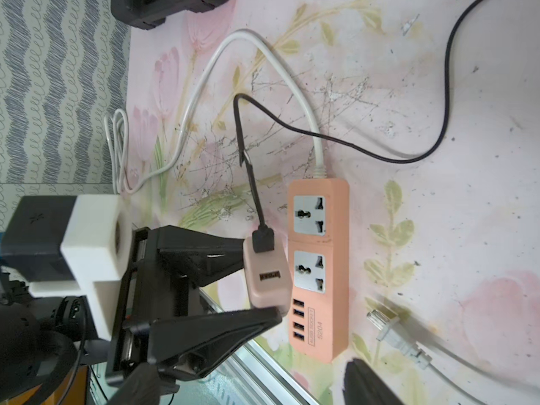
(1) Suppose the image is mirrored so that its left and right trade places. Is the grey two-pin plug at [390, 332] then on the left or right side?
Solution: Left.
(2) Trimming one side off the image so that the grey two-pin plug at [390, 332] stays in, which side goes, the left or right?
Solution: Left.
